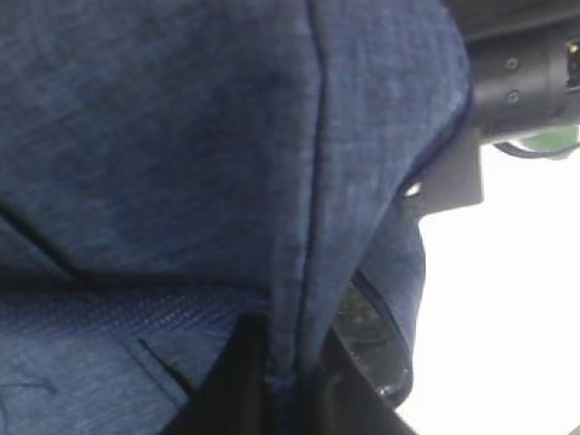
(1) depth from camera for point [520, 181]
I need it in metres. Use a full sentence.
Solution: From the lens, point [520, 181] is about 0.37 m away.
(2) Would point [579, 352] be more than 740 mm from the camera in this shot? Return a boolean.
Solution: false
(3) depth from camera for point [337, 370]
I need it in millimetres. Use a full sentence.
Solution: The camera is separated from point [337, 370] by 95 mm.
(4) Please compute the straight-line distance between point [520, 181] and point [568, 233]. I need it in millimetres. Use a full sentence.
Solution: From point [520, 181] to point [568, 233] it is 50 mm.
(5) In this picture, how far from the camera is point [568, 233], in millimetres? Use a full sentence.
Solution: The range from the camera to point [568, 233] is 388 mm.
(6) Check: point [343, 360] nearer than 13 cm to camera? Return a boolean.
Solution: true
